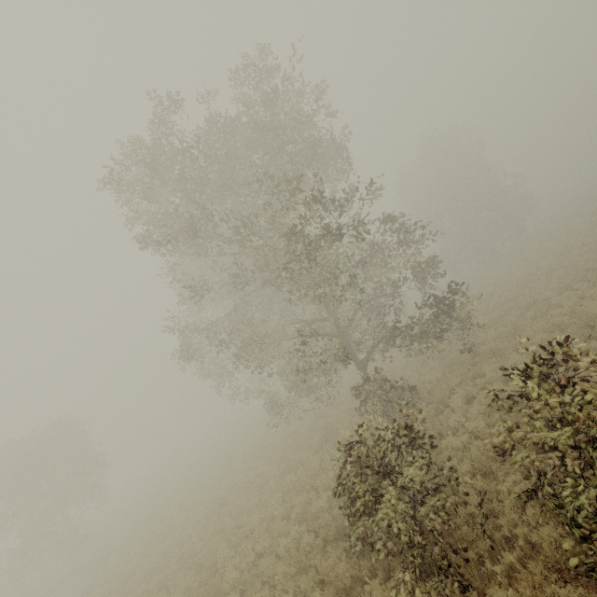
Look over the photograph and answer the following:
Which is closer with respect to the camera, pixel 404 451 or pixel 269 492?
pixel 404 451

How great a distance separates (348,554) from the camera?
25.4 feet

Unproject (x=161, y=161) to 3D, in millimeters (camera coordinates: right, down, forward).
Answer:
(-5358, -5358, 11703)

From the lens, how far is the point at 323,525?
945cm

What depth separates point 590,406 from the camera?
4.11 metres

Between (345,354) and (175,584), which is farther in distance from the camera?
(175,584)

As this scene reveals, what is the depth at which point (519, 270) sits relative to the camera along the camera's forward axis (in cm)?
2400

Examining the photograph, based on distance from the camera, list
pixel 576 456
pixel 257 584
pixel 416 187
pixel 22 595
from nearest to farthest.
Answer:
pixel 576 456, pixel 257 584, pixel 22 595, pixel 416 187

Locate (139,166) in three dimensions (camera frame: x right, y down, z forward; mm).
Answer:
(-6864, -5697, 12883)

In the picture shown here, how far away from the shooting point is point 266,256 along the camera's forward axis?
13.6 meters

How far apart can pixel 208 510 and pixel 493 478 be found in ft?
48.2

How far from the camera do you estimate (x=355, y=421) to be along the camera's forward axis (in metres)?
15.8

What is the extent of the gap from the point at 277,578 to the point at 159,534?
1310cm

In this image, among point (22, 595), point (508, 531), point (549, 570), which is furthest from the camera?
point (22, 595)

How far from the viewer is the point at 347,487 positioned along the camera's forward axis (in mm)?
6168

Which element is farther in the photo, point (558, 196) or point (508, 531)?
point (558, 196)

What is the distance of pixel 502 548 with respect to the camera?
5.70 meters

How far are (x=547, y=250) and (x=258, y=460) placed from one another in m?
27.2

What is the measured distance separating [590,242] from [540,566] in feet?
72.4
